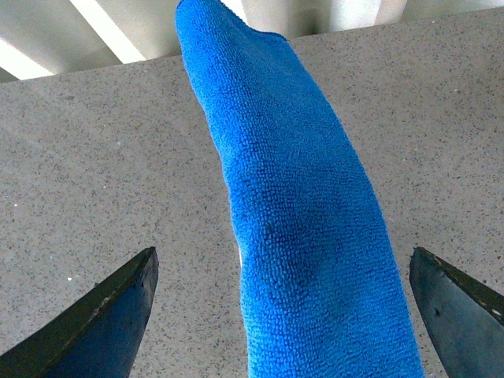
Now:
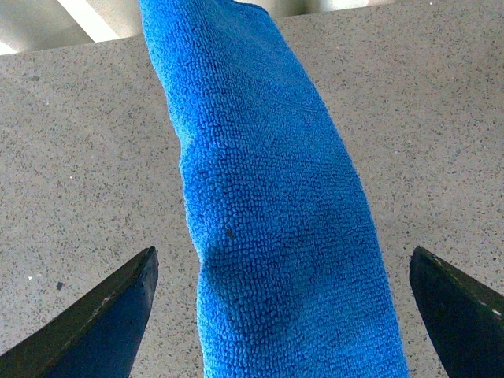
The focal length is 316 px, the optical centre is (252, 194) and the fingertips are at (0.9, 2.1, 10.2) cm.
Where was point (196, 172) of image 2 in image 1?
[240, 181]
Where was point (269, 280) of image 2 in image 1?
[302, 266]
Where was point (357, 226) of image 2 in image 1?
[370, 224]
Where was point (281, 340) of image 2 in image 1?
[312, 314]
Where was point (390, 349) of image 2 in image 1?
[402, 328]
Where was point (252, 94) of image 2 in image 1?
[280, 115]
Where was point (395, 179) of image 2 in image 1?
[404, 185]
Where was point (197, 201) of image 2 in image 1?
[241, 203]
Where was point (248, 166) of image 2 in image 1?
[281, 175]
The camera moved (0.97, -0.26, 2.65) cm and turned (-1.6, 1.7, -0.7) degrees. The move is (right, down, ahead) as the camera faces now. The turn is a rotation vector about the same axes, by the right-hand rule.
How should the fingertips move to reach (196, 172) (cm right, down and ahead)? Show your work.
Same point in image 1: (240, 181)
Lens distortion: small
Corrected for the turn = (240, 181) rotated by (1.6, -1.7, 0.7) degrees = (231, 172)
Shift in x = 231 − 196 = 35 px
Pixels from centre = 231 − 252 = -21 px
Depth = (focal length × move right − pixels from centre × move ahead) / shift = (316 × 0.97 − (-21) × 2.65) / 35 = (306.52 − (-55.65)) / 35 = 362.17 / 35 = 10.3 cm
Right of the camera = (x − centre x) × depth / focal length = (196 − 252) × 10.3 / 316 = -1.8 cm
Down from the camera = (y − centre y) × depth / focal length = (172 − 194) × 10.3 / 316 = -0.7 cm
From the fingertips = (right, down, depth) − fingertips = (-1.8, -0.7, 10.3) − (0.9, 2.1, 10.2) = (-2.7, -2.8, 0.1) cm
Between the fingers? no
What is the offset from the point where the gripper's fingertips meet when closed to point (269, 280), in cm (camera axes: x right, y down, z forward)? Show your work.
Same point in image 1: (302, 266)
Lens distortion: small
Corrected for the turn = (302, 266) rotated by (1.6, -1.7, 0.7) degrees = (291, 257)
Shift in y = 257 − 280 = -23 px
Pixels from centre = 257 − 194 = 63 px
Depth = (focal length × move down − pixels from centre × move ahead) / shift = (316 × (-0.26) − 63 × 2.65) / (-23) = (-82.16 − 166.95) / (-23) = -249.11 / (-23) = 10.8 cm
Right of the camera = (x − centre x) × depth / focal length = (269 − 252) × 10.8 / 316 = 0.6 cm
Down from the camera = (y − centre y) × depth / focal length = (280 − 194) × 10.8 / 316 = 2.9 cm
From the fingertips = (right, down, depth) − fingertips = (0.6, 2.9, 10.8) − (0.9, 2.1, 10.2) = (-0.3, 0.8, 0.6) cm
Between the fingers? maybe
